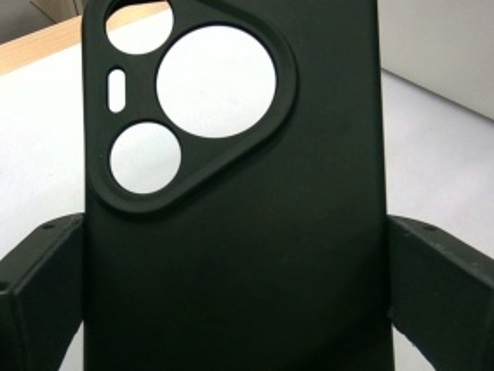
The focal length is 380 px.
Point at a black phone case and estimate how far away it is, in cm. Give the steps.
Location: (239, 326)
Opposite edges: (87, 209), (385, 209)
Apparent span = 385 - 87 = 298 px
Actual span ≈ 6.8 cm
Depth = focal length · actual span / apparent span = 380 · 6.8 / 298 = 8.7 cm
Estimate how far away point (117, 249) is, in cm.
8.7
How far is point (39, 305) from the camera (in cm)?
7.0
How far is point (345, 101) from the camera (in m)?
0.09
